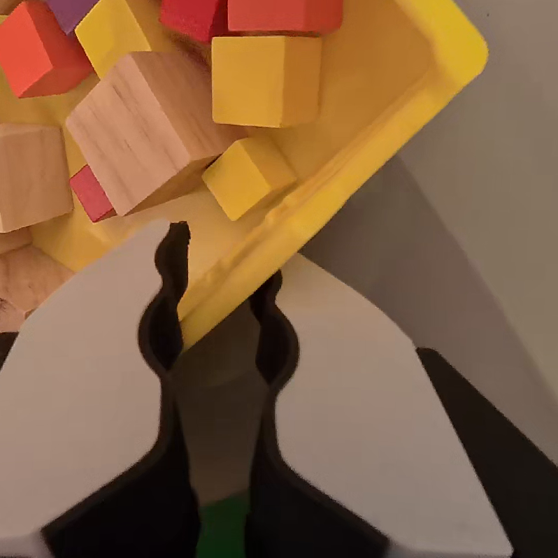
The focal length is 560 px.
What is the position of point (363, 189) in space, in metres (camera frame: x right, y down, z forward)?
(0.032, -0.035, 0.229)

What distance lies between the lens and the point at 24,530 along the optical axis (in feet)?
0.201

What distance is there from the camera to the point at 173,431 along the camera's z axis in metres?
0.076

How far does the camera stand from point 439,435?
0.079m

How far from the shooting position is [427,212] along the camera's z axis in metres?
0.224

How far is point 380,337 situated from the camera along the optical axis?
0.315 ft

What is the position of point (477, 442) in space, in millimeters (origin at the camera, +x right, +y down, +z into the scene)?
(26, 22, 79)

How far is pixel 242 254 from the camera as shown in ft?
0.414

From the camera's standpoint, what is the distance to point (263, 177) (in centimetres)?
17.6

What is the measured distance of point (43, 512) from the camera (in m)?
0.063

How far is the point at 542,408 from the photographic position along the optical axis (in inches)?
8.91
